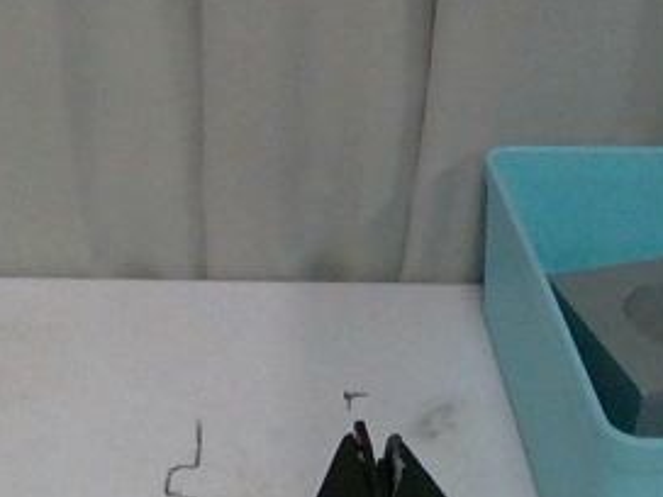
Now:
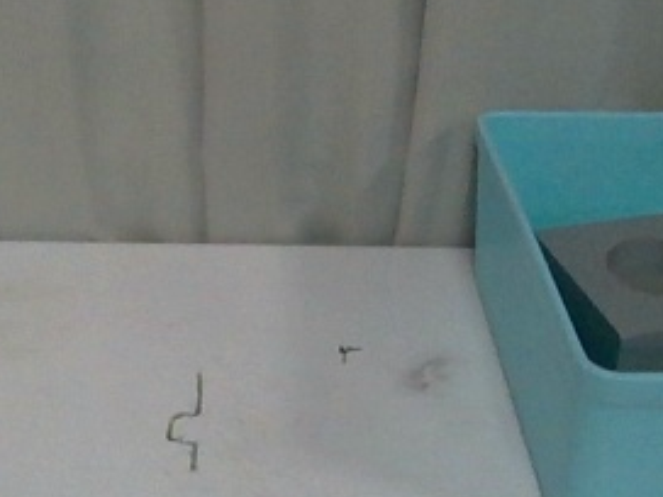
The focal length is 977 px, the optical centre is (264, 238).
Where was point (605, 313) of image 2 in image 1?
[624, 366]
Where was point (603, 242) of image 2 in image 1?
[620, 288]
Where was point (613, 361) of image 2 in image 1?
[633, 423]
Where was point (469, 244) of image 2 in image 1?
[478, 282]
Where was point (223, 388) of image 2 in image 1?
[222, 437]
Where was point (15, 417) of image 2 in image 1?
[6, 469]
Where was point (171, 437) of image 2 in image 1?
[169, 491]
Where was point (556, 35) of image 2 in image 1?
[569, 68]
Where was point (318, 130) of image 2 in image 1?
[321, 165]
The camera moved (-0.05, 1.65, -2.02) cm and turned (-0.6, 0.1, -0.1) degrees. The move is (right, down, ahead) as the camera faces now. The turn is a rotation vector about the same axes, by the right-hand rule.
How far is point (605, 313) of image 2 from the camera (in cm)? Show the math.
Match in image 1: (624, 366)
Lens distortion: small
Without the rotation = (624, 366) rotated by (0.6, -0.1, 0.1) degrees = (621, 356)
Disparity in y = 356 - 313 = 43 px
Pixels from centre = 356 - 238 = 118 px
Depth = (focal length * move down - pixels from centre * move ahead) / disparity = (977 * 1.65 - 118 * (-2.02)) / 43 = (1612.05 - (-238.36)) / 43 = 1850.41 / 43 = 43.0 cm
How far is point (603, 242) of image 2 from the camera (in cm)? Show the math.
Match in image 1: (620, 288)
Lens distortion: small
Without the rotation = (620, 288) rotated by (0.6, -0.1, 0.1) degrees = (618, 278)
Disparity in y = 278 - 242 = 36 px
Pixels from centre = 278 - 238 = 40 px
Depth = (focal length * move down - pixels from centre * move ahead) / disparity = (977 * 1.65 - 40 * (-2.02)) / 36 = (1612.05 - (-80.8)) / 36 = 1692.85 / 36 = 47.0 cm
